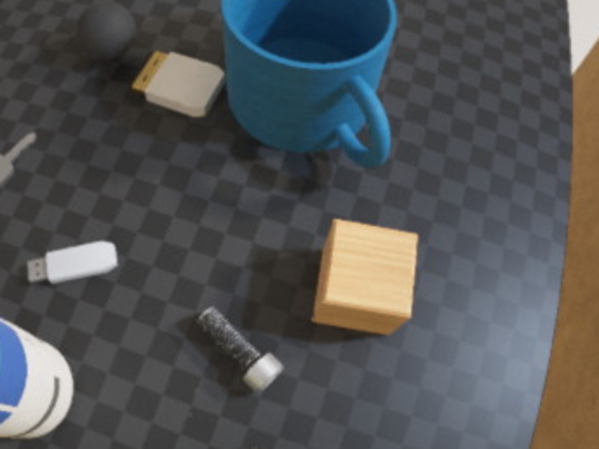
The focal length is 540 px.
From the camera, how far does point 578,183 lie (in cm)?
83.4

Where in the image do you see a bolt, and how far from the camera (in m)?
(241, 350), 0.255 m

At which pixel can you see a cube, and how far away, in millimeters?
(366, 277), 247 millimeters

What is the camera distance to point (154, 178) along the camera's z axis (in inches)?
11.94

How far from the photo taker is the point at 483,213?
0.314 metres

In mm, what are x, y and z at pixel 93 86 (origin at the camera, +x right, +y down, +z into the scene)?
(-131, -92, 326)

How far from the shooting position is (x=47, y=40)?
0.340m

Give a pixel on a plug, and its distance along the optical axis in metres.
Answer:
(180, 82), 0.319 metres

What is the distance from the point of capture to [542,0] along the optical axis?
15.68 inches

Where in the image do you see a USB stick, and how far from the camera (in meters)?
[74,263], 0.269 meters

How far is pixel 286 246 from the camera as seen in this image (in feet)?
0.964

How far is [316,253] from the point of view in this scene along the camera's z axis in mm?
294

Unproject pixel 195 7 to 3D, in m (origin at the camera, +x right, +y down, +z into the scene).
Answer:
(-0.068, -0.154, 0.359)

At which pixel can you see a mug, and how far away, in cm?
(310, 28), 33.8 cm

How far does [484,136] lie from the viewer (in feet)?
1.101
